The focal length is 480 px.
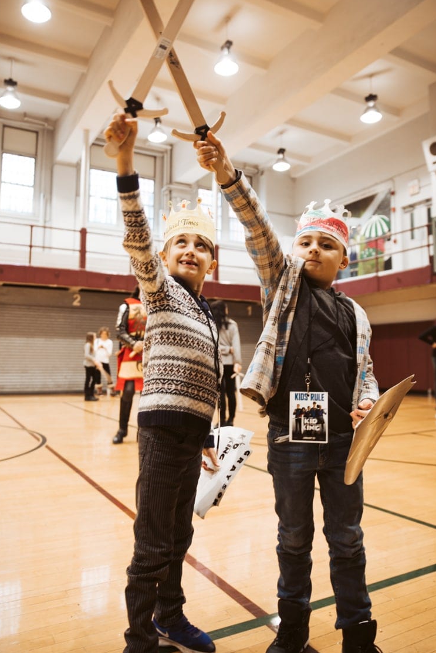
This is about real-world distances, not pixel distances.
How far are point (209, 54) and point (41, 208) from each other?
698 cm

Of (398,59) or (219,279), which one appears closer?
(398,59)

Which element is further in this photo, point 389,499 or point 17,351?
point 17,351

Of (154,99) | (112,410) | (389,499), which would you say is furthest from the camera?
(154,99)

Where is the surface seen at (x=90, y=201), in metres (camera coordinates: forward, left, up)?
(15.28, 4.04, 3.98)

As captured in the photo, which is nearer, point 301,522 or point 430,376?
point 301,522

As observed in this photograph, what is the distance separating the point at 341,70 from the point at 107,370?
822 cm

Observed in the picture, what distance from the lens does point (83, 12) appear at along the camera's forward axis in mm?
9621

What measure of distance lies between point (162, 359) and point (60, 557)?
55.8 inches

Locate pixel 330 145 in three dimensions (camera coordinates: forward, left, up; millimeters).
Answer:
(15844, -3708, 5975)

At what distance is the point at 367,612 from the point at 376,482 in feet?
8.05

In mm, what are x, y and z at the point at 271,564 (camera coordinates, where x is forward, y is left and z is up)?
(2324, -260, -1148)

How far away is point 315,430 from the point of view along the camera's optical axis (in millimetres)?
1529

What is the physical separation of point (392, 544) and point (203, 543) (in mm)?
1003

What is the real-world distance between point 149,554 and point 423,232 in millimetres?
13884

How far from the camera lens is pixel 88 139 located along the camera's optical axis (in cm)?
1305

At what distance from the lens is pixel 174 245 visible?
1757 mm

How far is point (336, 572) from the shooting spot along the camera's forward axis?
157 centimetres

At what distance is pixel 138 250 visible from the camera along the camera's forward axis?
4.70 feet

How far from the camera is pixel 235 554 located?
2.42 meters

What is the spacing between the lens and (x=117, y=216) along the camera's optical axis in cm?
1563

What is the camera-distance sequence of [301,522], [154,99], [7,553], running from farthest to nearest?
[154,99] > [7,553] > [301,522]

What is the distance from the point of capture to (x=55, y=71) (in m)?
12.5
